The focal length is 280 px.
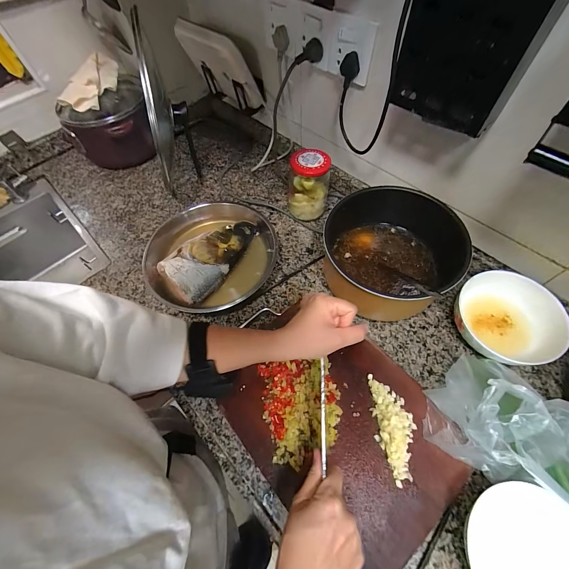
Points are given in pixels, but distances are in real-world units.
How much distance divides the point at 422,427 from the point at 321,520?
0.215 m

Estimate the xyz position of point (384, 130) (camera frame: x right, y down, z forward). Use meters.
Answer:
(0.185, -0.283, 0.510)

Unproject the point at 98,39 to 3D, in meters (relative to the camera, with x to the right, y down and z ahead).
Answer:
(-0.491, -0.649, 0.730)

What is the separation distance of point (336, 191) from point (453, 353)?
1.469ft

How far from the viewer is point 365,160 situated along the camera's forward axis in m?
0.591

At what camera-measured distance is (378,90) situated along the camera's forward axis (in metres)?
0.476

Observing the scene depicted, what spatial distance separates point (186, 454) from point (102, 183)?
2.459ft

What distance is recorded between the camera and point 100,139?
708 millimetres

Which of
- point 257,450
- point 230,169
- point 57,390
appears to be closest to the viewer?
point 57,390

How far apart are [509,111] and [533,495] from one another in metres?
0.487

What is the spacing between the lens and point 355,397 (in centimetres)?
44.1

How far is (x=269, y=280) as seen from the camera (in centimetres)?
59.1

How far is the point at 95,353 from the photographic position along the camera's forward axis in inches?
10.95

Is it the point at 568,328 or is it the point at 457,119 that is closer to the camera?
the point at 457,119

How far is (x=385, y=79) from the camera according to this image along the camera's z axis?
1.498 ft

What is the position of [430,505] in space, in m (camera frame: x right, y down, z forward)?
(0.196, 0.297, 0.370)

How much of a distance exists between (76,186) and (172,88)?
414 millimetres

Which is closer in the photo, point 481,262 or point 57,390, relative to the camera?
point 57,390

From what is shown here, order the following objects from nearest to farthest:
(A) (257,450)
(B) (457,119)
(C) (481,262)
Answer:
1. (B) (457,119)
2. (A) (257,450)
3. (C) (481,262)

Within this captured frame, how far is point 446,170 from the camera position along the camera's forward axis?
496 mm

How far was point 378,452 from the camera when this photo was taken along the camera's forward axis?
1.318 feet

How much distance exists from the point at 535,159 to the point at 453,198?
241 mm

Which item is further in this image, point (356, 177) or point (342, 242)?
point (356, 177)
